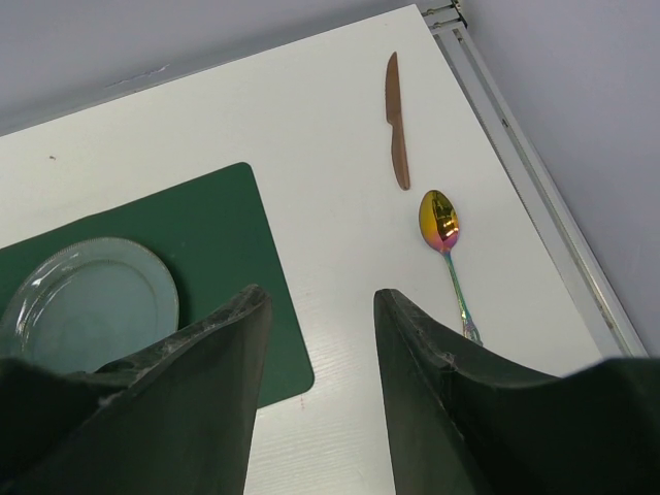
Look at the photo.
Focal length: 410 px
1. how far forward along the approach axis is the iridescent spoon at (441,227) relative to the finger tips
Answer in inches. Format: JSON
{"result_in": 8.5}
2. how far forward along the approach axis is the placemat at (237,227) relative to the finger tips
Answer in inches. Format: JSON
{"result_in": 10.0}
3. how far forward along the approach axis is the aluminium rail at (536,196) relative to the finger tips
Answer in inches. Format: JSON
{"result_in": 10.9}
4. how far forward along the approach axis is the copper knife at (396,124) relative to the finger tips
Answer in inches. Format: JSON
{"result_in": 14.8}
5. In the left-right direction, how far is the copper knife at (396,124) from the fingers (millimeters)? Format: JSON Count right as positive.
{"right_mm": 90}
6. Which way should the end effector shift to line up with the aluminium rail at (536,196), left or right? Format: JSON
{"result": "right"}
